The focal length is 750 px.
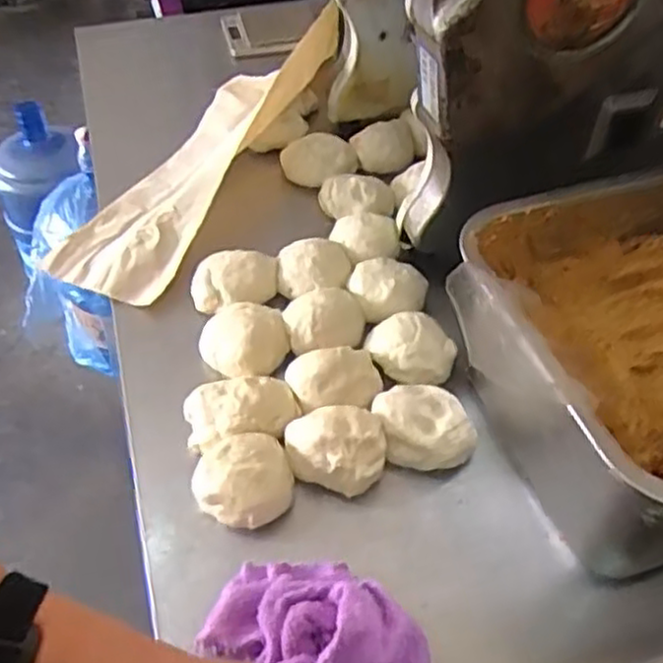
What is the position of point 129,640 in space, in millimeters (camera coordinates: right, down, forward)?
(-96, 146, 356)

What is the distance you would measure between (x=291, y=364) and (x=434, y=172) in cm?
21.7

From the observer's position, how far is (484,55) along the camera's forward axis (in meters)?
0.548

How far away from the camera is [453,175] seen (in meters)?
0.643

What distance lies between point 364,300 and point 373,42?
328 mm

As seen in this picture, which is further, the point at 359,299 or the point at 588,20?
the point at 359,299

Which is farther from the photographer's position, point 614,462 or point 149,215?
point 149,215

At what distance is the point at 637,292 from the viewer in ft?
1.948

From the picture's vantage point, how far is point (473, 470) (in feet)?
1.948

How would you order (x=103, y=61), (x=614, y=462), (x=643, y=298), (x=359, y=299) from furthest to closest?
(x=103, y=61) > (x=359, y=299) > (x=643, y=298) > (x=614, y=462)

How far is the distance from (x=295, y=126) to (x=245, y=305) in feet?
0.991

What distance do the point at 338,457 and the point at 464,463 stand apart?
0.357 feet

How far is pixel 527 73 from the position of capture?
1.875 feet

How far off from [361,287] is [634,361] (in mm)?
242

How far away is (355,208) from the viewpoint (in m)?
0.756

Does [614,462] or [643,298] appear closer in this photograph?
[614,462]

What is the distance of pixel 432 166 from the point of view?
2.190 feet

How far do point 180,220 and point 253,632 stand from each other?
404 millimetres

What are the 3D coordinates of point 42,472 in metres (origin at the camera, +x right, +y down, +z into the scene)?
(-0.574, 0.280, 1.489)

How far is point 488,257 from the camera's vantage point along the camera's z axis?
567 millimetres

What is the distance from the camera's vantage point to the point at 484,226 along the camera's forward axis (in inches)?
21.73

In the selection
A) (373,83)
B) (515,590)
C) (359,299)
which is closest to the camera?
(515,590)

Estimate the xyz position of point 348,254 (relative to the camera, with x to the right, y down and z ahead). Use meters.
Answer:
(0.016, -0.073, 0.714)
